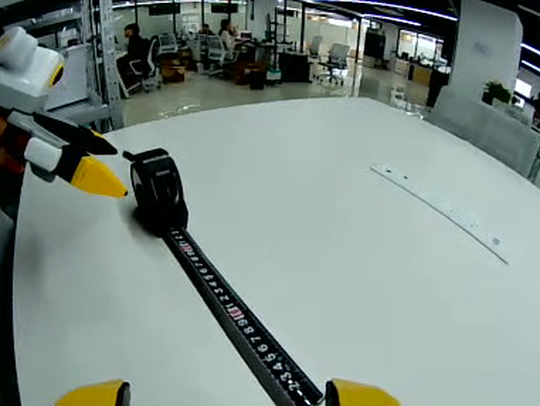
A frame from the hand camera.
The surface at (64, 212) lies at roughly 353 millimetres from the camera.
The depth of the surface at (406, 389) is 193 millimetres.
From the camera's viewpoint, the closer of the surface at (20, 364) and the surface at (346, 88) is the surface at (20, 364).
The surface at (217, 280) lies at roughly 268 millimetres from the camera.
A string stretched from the surface at (406, 389) to the surface at (64, 212) would measure 459 millimetres.
The distance between the camera and the surface at (98, 243) comes out to 305 millimetres.
